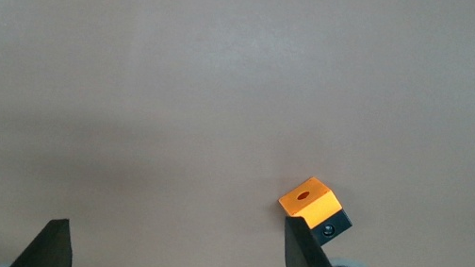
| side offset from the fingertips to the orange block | Right by 0.18 m |
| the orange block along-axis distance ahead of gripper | 0.36 m |
